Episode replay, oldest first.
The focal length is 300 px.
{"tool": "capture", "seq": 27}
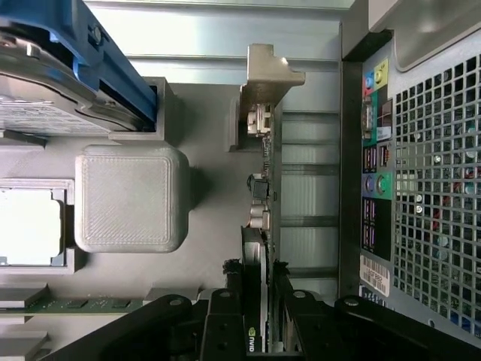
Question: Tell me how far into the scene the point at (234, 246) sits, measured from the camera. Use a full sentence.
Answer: The point at (234, 246) has a depth from the camera of 8.6 inches.

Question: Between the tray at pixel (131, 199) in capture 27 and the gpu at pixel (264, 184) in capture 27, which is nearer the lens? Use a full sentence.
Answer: Of the gpu at pixel (264, 184) in capture 27 and the tray at pixel (131, 199) in capture 27, the one in front from the camera's view is the tray.

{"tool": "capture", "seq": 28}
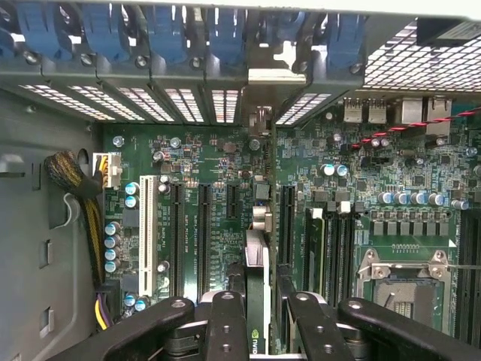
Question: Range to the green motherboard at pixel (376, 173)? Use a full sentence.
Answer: From the lens, the green motherboard at pixel (376, 173) is about 8.9 inches away.

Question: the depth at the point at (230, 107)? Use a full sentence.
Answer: The camera sees the point at (230, 107) at a depth of 6.2 inches.

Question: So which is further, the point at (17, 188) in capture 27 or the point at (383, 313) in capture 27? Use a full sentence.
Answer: Between the point at (383, 313) in capture 27 and the point at (17, 188) in capture 27, the one that lies farther from the camera is the point at (17, 188) in capture 27.

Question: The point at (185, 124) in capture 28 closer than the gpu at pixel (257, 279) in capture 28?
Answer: no

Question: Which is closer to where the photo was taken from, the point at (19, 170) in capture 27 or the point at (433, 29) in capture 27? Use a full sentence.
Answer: Looking at the point at (19, 170) in capture 27 and the point at (433, 29) in capture 27, what sits nearer the lens is the point at (433, 29) in capture 27.

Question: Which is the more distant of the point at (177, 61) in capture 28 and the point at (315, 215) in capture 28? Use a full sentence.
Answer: Between the point at (177, 61) in capture 28 and the point at (315, 215) in capture 28, the greater distance from the camera belongs to the point at (315, 215) in capture 28.

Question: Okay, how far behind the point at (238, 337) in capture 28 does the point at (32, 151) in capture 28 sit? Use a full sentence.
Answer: Relative to the point at (238, 337) in capture 28, the point at (32, 151) in capture 28 is further back by 2.7 inches.

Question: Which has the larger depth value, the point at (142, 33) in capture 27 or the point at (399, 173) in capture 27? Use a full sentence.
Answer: Between the point at (399, 173) in capture 27 and the point at (142, 33) in capture 27, the one that lies farther from the camera is the point at (142, 33) in capture 27.

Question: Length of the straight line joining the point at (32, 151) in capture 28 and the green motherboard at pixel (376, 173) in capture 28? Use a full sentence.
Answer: The distance of the point at (32, 151) in capture 28 from the green motherboard at pixel (376, 173) in capture 28 is about 8.8 inches.

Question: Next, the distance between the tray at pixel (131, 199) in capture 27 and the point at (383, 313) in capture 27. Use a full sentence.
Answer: As the crow flies, the tray at pixel (131, 199) in capture 27 to the point at (383, 313) in capture 27 is 3.3 inches.

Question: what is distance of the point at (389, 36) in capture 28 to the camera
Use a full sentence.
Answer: The depth of the point at (389, 36) in capture 28 is 4.1 inches.

